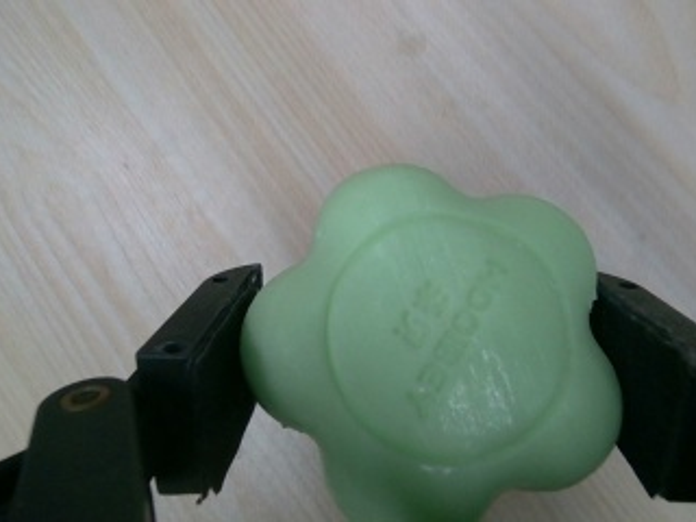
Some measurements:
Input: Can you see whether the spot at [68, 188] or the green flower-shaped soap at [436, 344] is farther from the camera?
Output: the spot at [68, 188]
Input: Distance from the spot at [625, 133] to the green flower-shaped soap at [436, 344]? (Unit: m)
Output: ~0.107 m
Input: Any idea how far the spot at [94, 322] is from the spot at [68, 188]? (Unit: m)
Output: ~0.043 m
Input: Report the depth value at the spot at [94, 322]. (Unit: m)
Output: ~0.149 m
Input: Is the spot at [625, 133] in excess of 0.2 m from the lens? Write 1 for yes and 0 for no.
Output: 0
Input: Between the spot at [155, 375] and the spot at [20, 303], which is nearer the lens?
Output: the spot at [155, 375]
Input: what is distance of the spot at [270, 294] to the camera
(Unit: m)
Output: ~0.079 m
